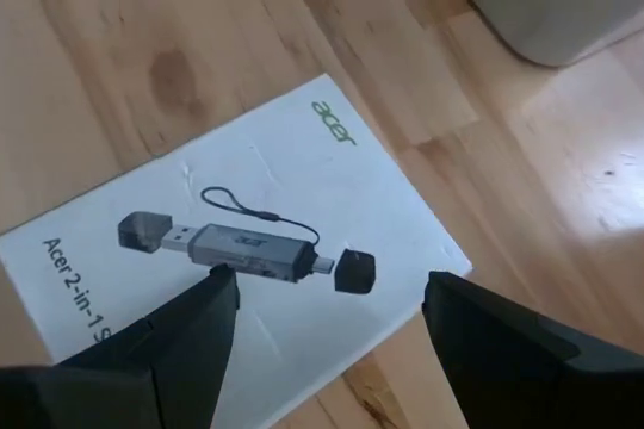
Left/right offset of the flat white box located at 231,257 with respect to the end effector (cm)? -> 3.1 centimetres left, approximately.
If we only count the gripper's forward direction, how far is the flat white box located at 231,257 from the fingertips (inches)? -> About 0.5 inches along the axis.
